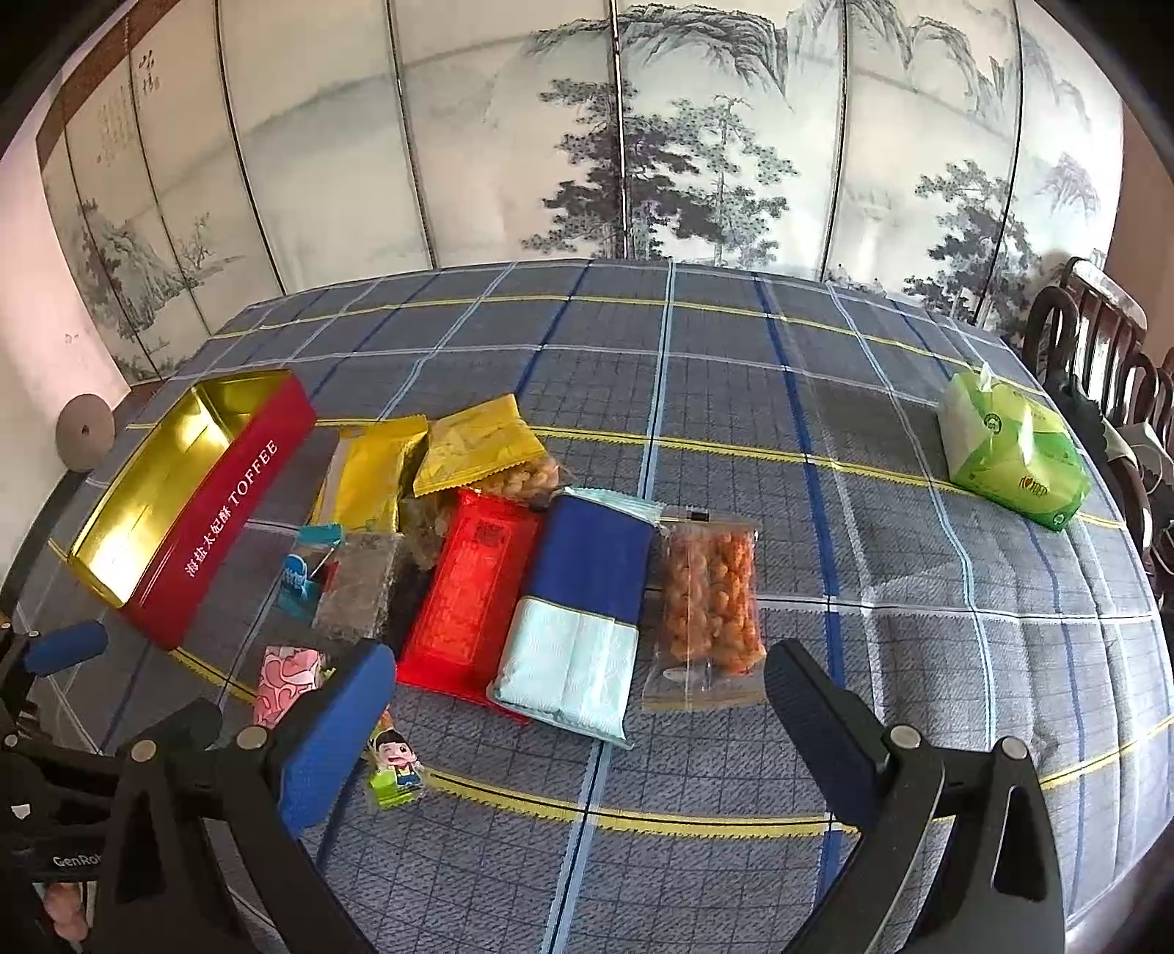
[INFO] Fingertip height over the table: 7.0 cm
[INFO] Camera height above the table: 19.2 cm
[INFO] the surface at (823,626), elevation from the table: 0.0 cm
